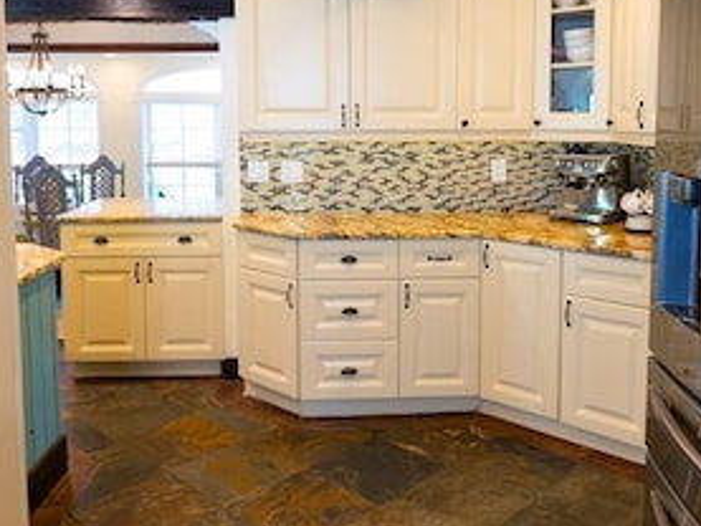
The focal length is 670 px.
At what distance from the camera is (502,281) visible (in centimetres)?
294

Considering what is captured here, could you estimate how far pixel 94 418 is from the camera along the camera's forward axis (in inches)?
126

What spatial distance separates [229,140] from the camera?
3.37 meters

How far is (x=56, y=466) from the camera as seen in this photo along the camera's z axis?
2673 millimetres

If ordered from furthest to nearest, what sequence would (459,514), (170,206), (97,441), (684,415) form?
(170,206), (97,441), (459,514), (684,415)

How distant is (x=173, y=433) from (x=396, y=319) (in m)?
1.07

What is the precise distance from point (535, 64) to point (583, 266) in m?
1.04

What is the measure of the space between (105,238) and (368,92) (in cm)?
152

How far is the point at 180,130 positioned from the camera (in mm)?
8291

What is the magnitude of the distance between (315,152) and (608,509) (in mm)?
2038

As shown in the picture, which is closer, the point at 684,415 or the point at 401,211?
the point at 684,415

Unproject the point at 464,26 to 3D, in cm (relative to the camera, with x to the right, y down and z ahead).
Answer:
(55, -114, 306)

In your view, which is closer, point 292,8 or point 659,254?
point 659,254

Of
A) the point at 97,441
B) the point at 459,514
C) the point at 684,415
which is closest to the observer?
the point at 684,415

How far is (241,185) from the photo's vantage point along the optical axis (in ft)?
11.2

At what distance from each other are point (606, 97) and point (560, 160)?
1.69 ft

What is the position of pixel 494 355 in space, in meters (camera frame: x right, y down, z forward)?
(0.65, 0.39, 3.01)

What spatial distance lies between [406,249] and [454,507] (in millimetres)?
1053

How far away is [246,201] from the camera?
3.42m

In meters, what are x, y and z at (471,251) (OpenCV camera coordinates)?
(0.55, -0.07, 2.96)

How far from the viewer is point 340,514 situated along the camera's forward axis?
2414 mm

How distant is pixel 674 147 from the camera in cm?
138
